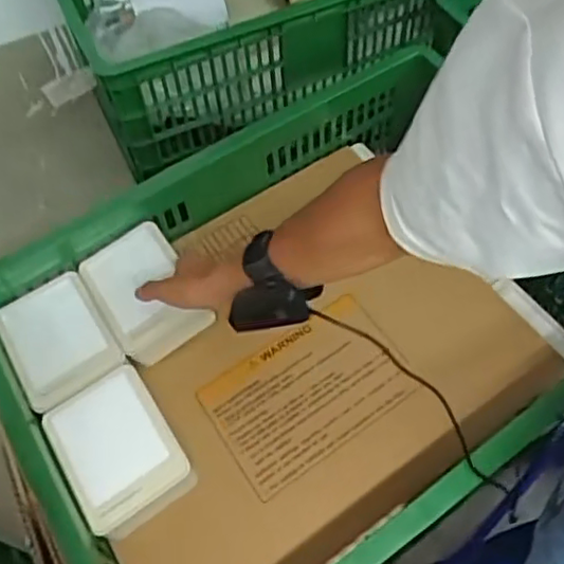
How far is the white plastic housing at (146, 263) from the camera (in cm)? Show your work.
Edge pixels: (112, 242), (178, 348)
Real size ≈ 13.8 cm
Size in pixels = √((178 − 112)² + (348 − 242)²) = 125 px
Focal length ≈ 660 px
Depth = focal length × real size / size in pixels = 660 × 13.8 / 125 = 72.9 cm
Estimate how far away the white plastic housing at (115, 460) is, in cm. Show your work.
Edge pixels: (80, 391), (148, 507)
Real size ≈ 13.6 cm
Size in pixels = √((148 − 80)² + (507 − 391)²) = 134 px
Depth = focal length × real size / size in pixels = 660 × 13.6 / 134 = 67.0 cm
